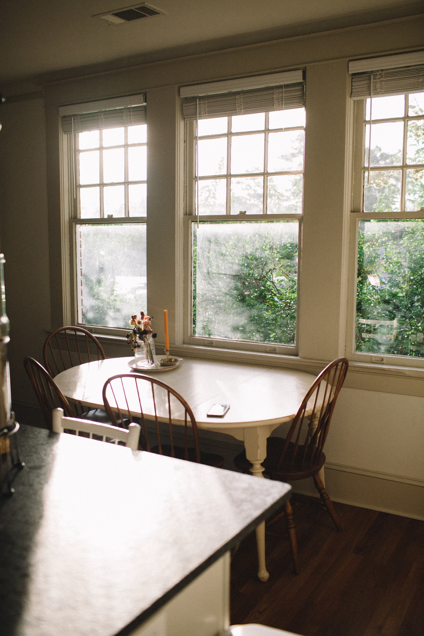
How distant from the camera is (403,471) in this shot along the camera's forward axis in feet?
9.06

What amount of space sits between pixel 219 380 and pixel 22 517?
183 centimetres

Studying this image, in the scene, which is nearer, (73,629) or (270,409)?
(73,629)

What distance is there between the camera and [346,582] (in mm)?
2186

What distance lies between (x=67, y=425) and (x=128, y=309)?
2220mm

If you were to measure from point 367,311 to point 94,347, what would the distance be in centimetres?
208

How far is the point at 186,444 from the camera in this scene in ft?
6.88

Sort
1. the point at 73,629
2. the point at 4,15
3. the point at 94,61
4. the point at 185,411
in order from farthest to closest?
the point at 94,61 > the point at 4,15 > the point at 185,411 > the point at 73,629

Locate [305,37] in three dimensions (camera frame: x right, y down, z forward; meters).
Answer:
(0.55, -1.63, 2.85)

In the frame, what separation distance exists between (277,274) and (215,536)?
239cm

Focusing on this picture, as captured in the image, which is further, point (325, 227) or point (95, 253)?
point (95, 253)

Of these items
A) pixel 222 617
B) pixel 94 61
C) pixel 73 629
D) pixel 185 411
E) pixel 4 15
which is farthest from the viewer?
pixel 94 61

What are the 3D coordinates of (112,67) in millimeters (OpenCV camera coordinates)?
(-719, -1812, 3551)

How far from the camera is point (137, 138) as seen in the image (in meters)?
3.58

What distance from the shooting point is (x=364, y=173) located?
2857 millimetres

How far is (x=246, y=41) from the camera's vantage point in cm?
304

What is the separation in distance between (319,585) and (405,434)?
100 centimetres

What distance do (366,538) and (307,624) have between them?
2.46ft

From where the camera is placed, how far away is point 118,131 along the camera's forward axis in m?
3.66

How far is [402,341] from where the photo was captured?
9.28 ft

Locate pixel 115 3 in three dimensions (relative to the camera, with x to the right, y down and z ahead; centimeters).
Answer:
(-52, -168, 262)

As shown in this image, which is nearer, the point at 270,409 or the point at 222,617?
the point at 222,617

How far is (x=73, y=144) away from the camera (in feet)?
12.8
